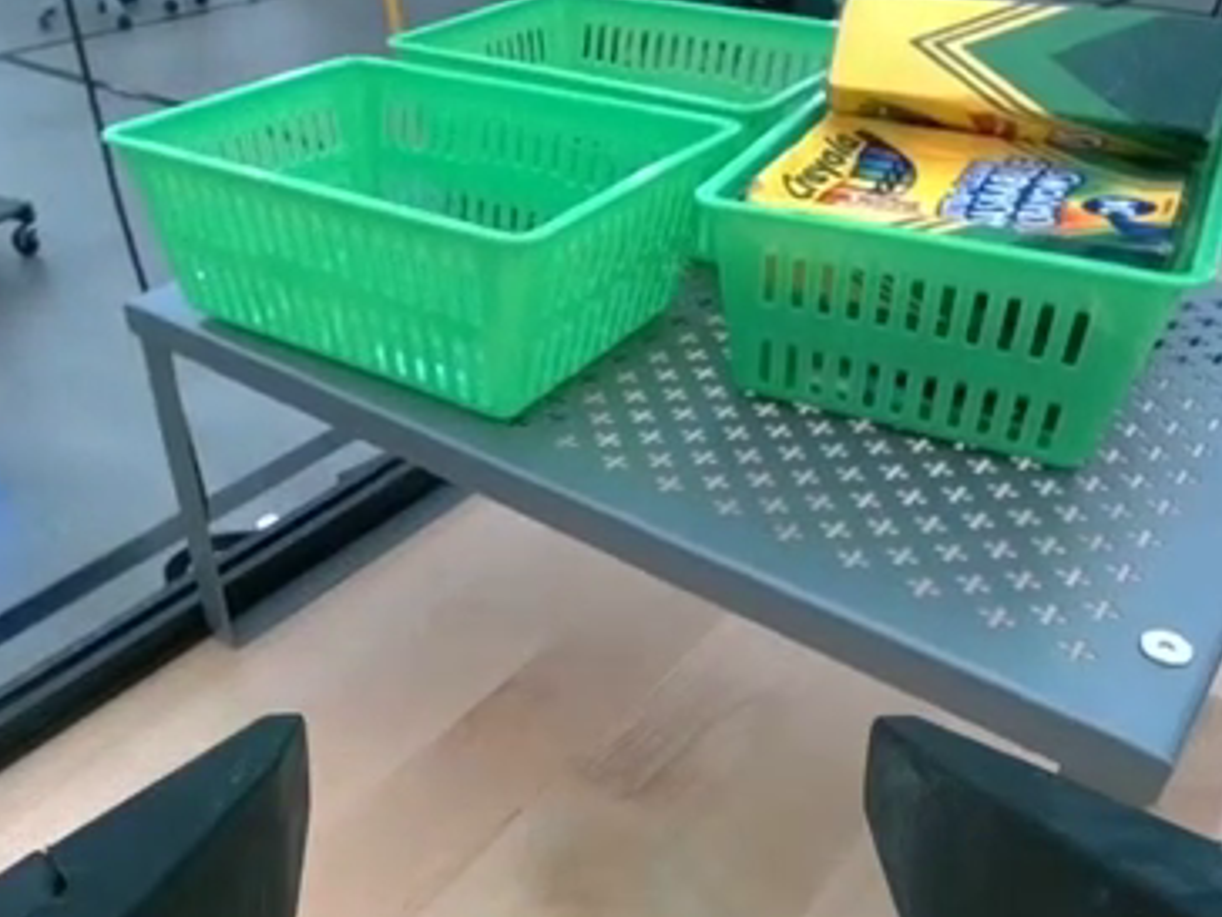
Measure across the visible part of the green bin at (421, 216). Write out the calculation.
Real size ≈ 15.9 cm
Edges: (137, 182), (675, 280)
Size in the image = √((675 − 137)² + (280 − 182)²) = 547 px
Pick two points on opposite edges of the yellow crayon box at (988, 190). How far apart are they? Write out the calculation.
Real size ≈ 9.8 cm
Edges: (780, 158), (1184, 221)
Size in the image = √((1184 − 780)² + (221 − 158)²) = 409 px
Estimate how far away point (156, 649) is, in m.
0.442
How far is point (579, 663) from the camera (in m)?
0.446
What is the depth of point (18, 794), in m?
0.396
